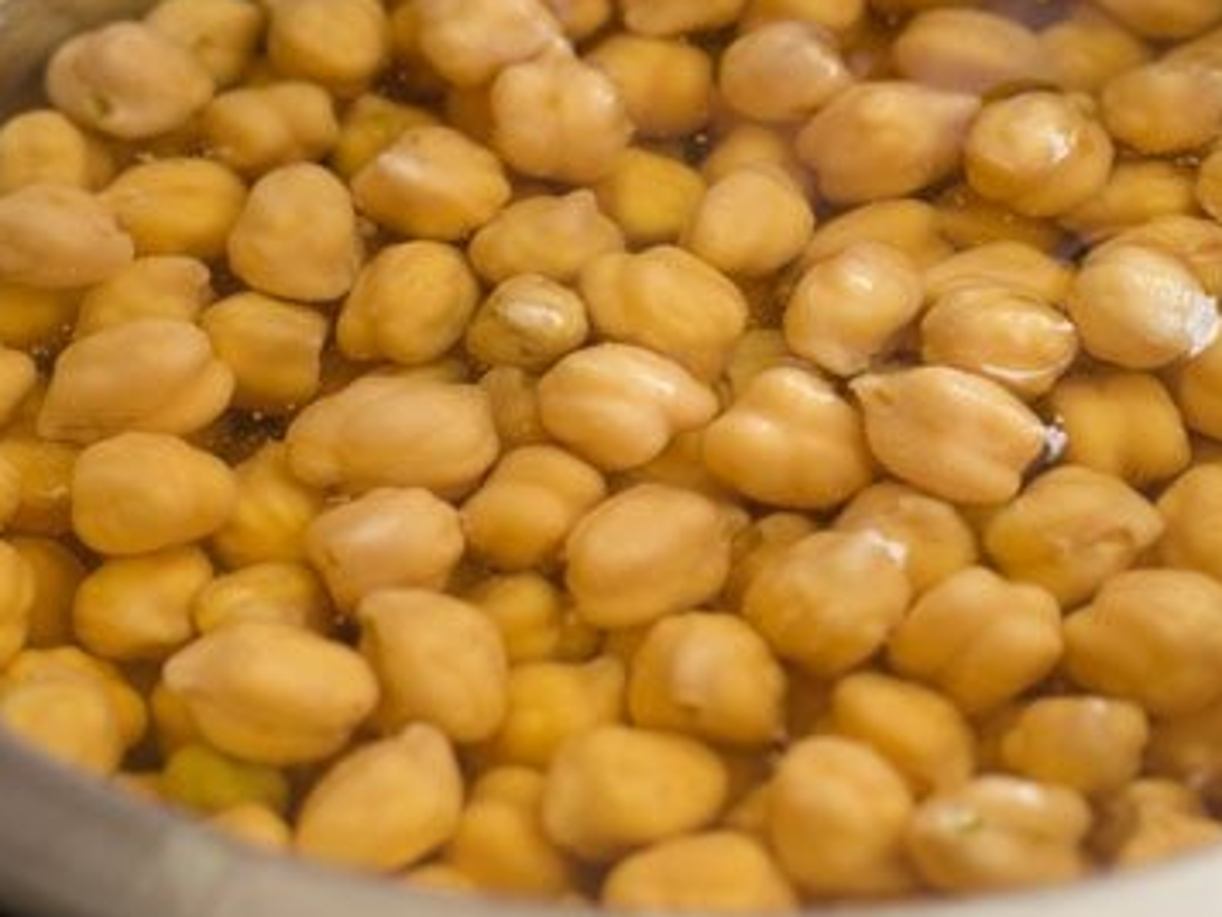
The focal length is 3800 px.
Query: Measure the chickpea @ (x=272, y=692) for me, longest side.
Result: 1.4 cm
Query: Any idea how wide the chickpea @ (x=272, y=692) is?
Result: 0.9 cm
